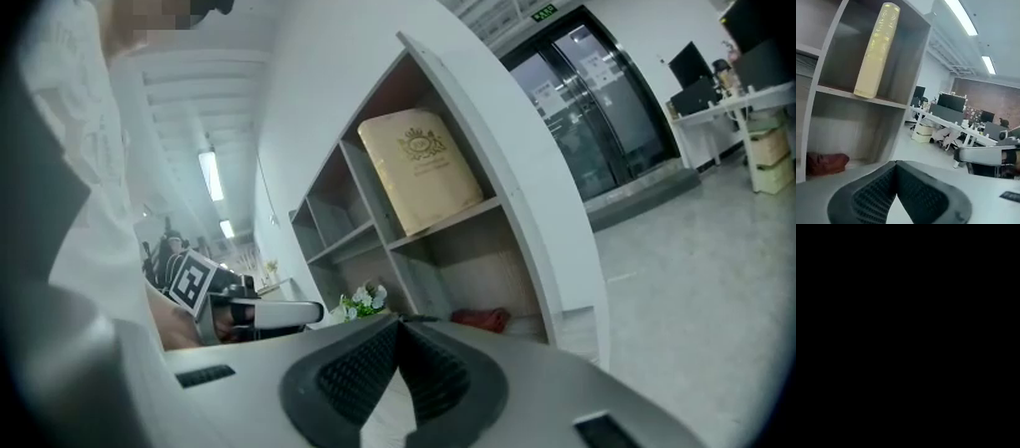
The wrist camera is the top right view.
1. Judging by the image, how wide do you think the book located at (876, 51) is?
~4.8 centimetres
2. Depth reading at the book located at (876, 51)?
~24.1 centimetres
